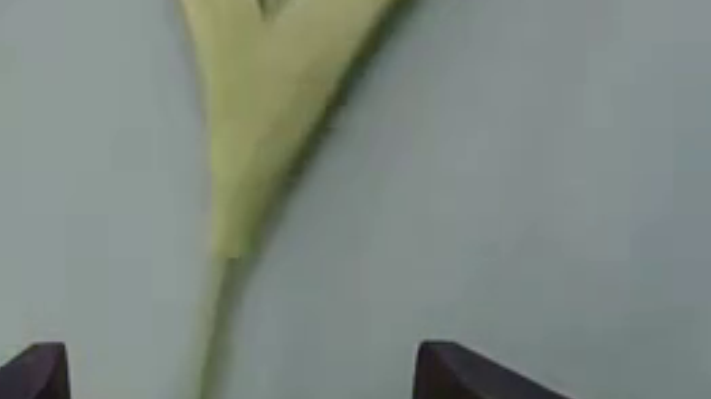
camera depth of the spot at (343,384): 16 cm
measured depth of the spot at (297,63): 16 cm
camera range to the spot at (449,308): 16 cm
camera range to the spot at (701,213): 16 cm
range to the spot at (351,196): 16 cm
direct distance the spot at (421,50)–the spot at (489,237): 4 cm
